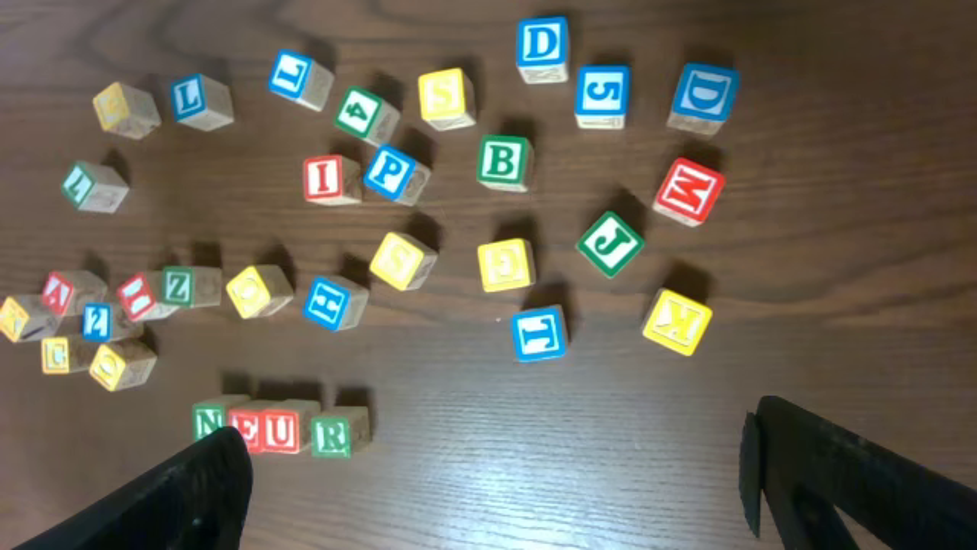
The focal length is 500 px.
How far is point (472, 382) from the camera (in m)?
0.351
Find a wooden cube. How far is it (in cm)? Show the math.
Position in the image: (127, 112)
Opposite edges: (120, 135), (133, 88)
Size in the image = sqrt((133 - 120)**2 + (135 - 88)**2) = 49 px
True size ~ 4.0 cm
Depth = focal length * true size / size in the image = 500 * 4.0 / 49 = 40.8 cm
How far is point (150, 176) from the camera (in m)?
0.424
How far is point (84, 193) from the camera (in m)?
0.404
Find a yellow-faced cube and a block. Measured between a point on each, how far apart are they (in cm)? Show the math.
Yellow-faced cube: pixel (507, 268), depth ~ 31.3 cm
Block: pixel (677, 321), depth ~ 28.7 cm
Difference in the image plane ~ 10.2 cm
Depth difference = 31.3 - 28.7 = 2.6 cm
Total distance = sqrt(difference in the image plane**2 + depth difference**2) = sqrt(10.2**2 + 2.6**2) = 10.5 cm
